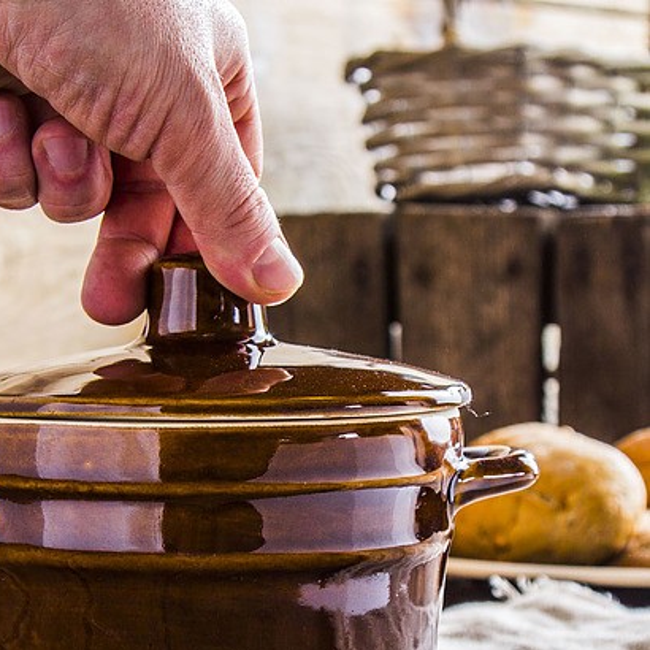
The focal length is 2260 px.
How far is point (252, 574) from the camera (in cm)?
68.7
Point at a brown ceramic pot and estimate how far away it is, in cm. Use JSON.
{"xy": [203, 562], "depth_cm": 68.3}
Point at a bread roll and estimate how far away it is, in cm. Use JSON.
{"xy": [557, 503], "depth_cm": 111.9}
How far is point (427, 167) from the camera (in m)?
1.598
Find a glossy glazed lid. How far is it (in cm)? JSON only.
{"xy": [210, 370], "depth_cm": 70.3}
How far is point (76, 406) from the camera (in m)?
0.689
